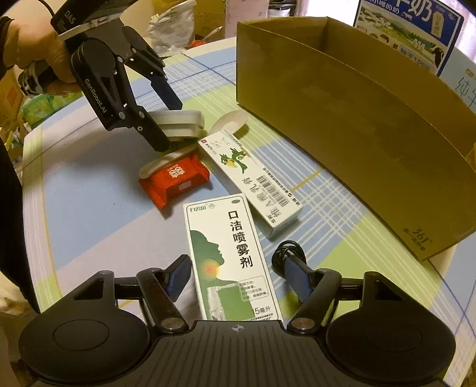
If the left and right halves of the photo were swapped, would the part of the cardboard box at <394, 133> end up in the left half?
yes
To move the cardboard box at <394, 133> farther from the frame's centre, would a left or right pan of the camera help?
left
